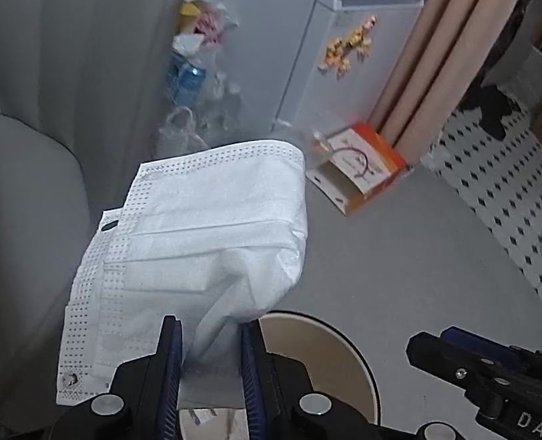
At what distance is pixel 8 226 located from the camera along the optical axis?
1.371ft

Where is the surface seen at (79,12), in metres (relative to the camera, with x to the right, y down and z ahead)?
(-0.204, -0.234, 0.378)

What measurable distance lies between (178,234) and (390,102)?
1.273 m

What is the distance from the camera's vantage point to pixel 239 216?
0.128 meters

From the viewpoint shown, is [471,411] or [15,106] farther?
[471,411]

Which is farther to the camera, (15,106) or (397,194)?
(397,194)

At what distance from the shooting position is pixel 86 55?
0.394 meters

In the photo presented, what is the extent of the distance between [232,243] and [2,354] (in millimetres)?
364

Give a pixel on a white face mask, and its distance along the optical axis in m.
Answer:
[201, 231], 0.126 m

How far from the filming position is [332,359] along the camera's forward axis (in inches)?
19.78

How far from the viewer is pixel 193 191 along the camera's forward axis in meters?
0.137

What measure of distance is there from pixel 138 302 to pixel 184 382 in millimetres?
31

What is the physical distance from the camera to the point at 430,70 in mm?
1101

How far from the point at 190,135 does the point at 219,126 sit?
17.8 cm

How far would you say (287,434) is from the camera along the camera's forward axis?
73mm

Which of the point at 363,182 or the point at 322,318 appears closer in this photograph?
the point at 322,318

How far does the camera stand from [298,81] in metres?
0.934

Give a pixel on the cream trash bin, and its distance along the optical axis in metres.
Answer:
[355,358], 0.476 metres

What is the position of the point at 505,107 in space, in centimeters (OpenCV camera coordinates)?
(141.8, -65.2, 209.3)
